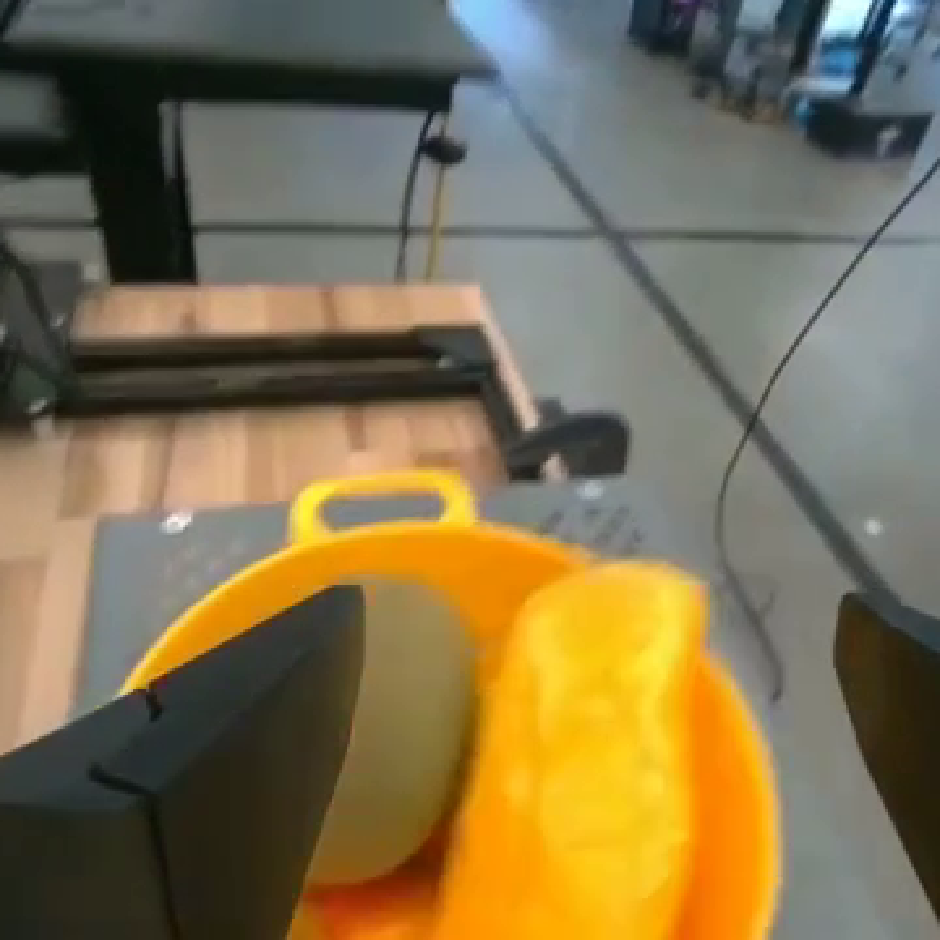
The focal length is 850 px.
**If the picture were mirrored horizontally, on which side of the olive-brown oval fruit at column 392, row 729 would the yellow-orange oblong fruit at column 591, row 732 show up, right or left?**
Left

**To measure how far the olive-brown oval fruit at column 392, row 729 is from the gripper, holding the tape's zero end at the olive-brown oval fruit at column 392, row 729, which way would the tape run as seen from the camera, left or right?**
Right

